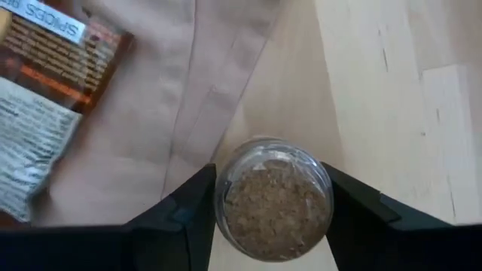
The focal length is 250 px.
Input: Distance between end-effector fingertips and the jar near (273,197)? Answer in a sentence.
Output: The jar near (273,197) lies roughly 0.036 m from the fingertips.
